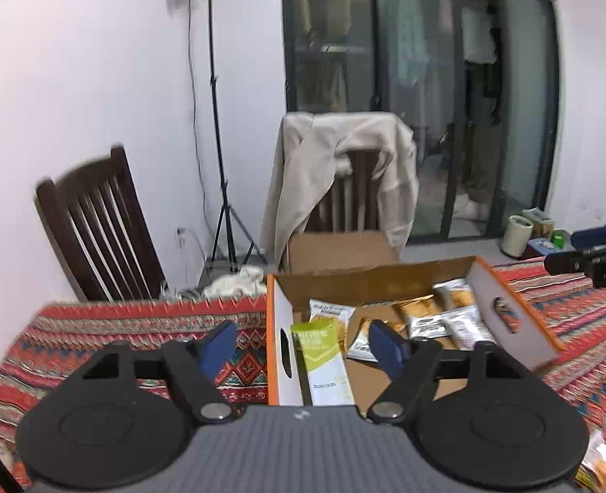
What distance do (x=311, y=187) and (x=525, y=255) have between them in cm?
173.2

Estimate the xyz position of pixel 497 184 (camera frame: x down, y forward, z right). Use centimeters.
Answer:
(-50.9, 195.4, 156.4)

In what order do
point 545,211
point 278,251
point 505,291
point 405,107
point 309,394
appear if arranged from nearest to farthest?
1. point 309,394
2. point 505,291
3. point 278,251
4. point 405,107
5. point 545,211

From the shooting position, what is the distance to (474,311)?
36.6 cm

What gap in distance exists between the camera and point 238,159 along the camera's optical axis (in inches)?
59.49

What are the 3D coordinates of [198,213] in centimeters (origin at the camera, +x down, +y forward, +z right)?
(-17.9, 148.6, -55.1)

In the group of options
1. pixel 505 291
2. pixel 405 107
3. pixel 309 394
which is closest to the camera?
pixel 309 394

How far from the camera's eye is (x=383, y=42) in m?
1.419

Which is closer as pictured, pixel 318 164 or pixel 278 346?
pixel 278 346

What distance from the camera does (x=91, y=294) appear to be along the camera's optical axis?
554 millimetres

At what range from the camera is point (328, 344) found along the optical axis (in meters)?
0.332

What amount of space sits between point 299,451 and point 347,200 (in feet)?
3.579

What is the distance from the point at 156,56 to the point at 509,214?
2.698 meters

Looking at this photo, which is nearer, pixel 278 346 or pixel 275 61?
pixel 278 346

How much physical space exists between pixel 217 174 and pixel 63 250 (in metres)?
1.101

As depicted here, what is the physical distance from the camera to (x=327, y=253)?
0.993 metres

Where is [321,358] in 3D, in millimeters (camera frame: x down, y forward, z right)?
(126, 316, 21)

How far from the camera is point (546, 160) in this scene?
180.3cm

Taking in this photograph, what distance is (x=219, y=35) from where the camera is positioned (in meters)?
1.176

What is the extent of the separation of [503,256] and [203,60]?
2.339m

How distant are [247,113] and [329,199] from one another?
73.8 centimetres

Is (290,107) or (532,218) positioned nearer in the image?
(290,107)

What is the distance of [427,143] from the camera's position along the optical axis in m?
1.803
